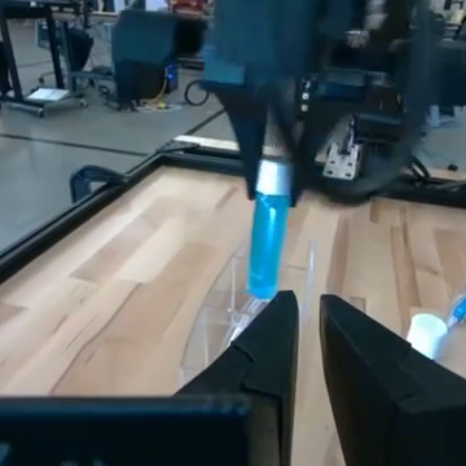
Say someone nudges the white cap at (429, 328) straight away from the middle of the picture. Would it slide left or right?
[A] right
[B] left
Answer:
A
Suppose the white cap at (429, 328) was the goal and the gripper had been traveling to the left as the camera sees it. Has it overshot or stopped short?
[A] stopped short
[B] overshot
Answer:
B
